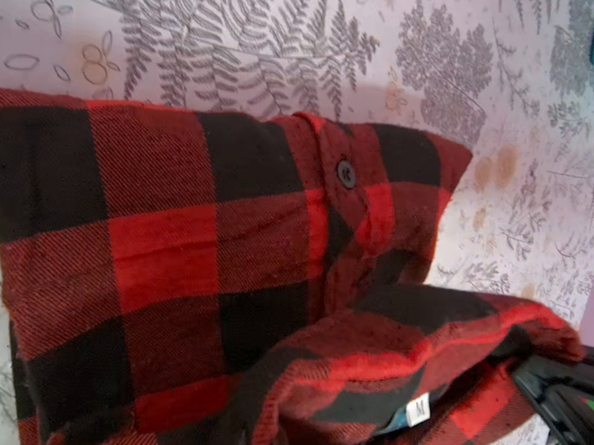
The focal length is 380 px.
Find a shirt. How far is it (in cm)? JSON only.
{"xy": [231, 328], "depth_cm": 15.5}
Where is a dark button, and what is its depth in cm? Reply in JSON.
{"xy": [344, 170], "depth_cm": 18.4}
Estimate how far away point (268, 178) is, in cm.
15.7
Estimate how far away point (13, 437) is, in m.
0.16
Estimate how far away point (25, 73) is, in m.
0.14
